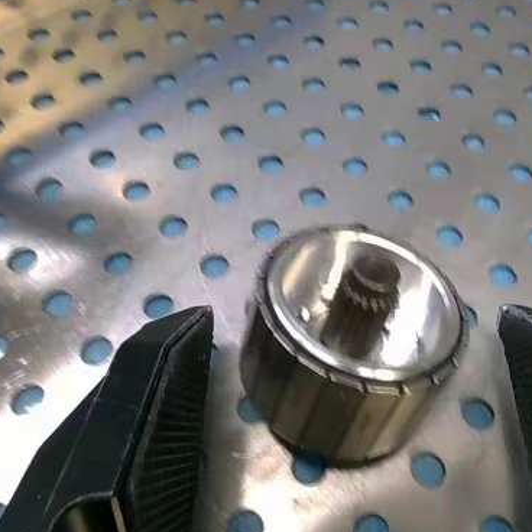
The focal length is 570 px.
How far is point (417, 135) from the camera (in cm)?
15.2
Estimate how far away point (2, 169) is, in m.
0.138
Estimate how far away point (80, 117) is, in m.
0.149
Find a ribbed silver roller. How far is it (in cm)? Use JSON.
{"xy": [356, 339], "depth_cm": 8.5}
